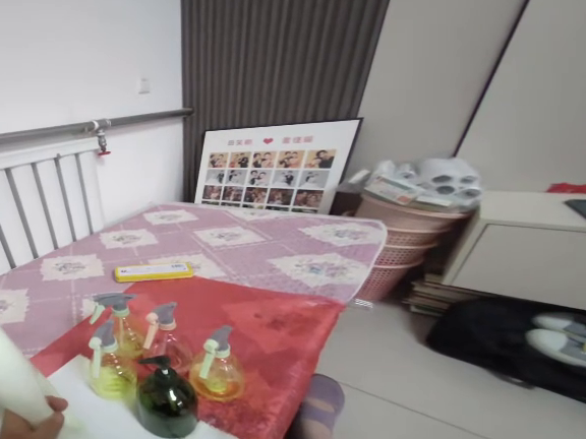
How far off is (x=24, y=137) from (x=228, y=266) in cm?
76.6

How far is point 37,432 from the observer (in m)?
0.229

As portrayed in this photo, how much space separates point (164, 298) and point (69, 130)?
0.777 m

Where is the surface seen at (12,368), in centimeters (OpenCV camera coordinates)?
(-27.1, 22.5, 25.6)

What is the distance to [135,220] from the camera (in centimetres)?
128.1

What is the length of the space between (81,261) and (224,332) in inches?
24.89

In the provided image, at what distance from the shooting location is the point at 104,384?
456 mm

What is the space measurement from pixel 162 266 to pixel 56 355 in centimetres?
43.8

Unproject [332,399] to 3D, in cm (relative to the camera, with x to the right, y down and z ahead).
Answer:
(10.5, 59.0, 95.4)

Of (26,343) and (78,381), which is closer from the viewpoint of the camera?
(78,381)

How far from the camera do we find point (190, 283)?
2.831 ft

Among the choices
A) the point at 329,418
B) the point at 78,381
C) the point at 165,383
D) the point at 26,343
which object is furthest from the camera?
the point at 329,418

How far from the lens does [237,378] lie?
0.514m

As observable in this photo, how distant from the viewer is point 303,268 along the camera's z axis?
998 millimetres

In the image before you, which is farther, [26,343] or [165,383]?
[26,343]

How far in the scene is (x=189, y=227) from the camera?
125.8 cm

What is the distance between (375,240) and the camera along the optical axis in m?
1.254

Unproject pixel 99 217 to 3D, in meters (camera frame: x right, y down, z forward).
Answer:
(-0.664, -0.035, 1.157)

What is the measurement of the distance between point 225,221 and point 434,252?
750 mm

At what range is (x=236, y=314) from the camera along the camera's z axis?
2.415ft

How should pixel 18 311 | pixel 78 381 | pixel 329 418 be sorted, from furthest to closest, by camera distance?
pixel 329 418, pixel 18 311, pixel 78 381

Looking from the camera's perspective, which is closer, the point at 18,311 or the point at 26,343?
the point at 26,343

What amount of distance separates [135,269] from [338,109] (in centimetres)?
115.9
